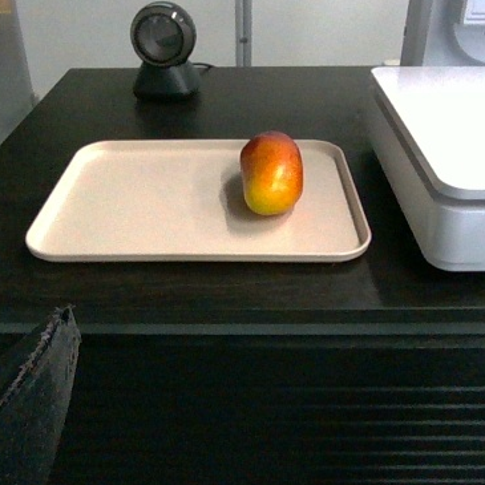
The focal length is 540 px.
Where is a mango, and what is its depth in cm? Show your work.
Pixel: (271, 172)
Opposite edges: (241, 174), (303, 174)
Size in the image = 303 − 241 = 62 px
Actual size ≈ 5.8 cm
Distance = focal length × actual size / size in the image = 540 × 5.8 / 62 = 50.5 cm
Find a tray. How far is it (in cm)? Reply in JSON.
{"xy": [137, 210], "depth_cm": 52.1}
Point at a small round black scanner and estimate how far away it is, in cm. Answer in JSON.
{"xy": [164, 51], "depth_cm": 75.2}
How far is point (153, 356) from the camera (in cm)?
42.0
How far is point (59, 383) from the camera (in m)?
0.08
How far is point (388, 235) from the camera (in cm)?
47.8
